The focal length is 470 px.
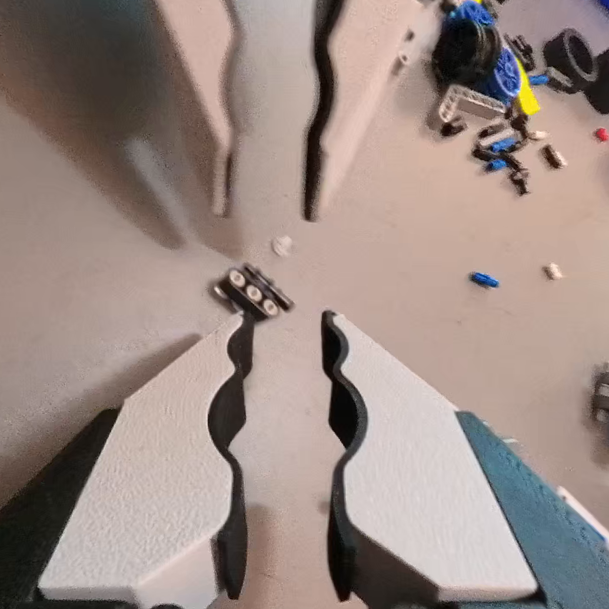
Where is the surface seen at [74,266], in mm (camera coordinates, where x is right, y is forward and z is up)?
(-75, 152, 10)

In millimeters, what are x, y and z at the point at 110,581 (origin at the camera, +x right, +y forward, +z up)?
(-26, 58, -38)

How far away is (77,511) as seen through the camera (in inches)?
2.68

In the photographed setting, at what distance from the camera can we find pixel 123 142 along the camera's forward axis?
6.89 inches

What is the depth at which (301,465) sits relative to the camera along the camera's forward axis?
172 mm

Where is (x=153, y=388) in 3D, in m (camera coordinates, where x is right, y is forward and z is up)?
(-0.032, 0.096, -0.019)

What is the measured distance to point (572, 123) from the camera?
1.220ft

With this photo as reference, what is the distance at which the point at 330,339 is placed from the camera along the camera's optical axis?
12.4cm

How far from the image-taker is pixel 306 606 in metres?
0.16

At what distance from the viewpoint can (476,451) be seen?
3.27 inches

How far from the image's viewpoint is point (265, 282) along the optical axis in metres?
0.18

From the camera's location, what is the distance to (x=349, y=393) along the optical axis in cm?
9.8
